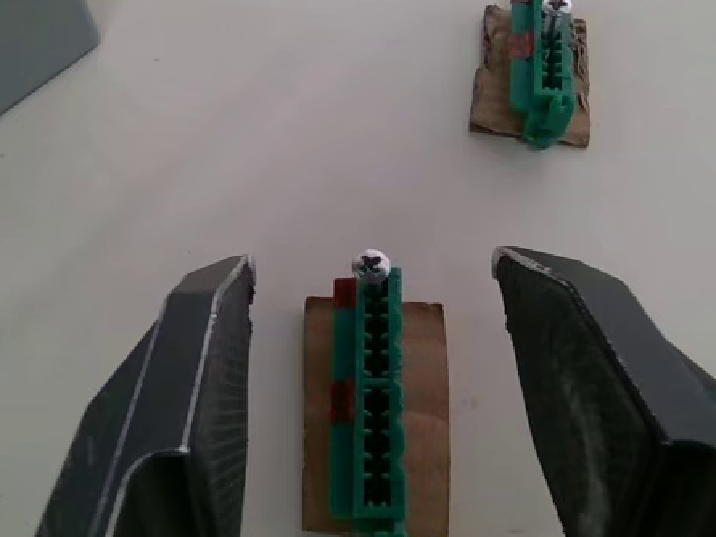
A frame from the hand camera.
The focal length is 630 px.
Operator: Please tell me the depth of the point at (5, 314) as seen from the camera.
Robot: The point at (5, 314) sits about 12.8 cm away.
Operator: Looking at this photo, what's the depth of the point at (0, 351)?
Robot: Somewhere near 12.3 cm.
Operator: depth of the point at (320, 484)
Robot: Its depth is about 11.1 cm.
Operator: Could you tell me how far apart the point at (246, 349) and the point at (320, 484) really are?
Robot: Approximately 3.3 cm.
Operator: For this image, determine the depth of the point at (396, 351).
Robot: That's 10.8 cm.
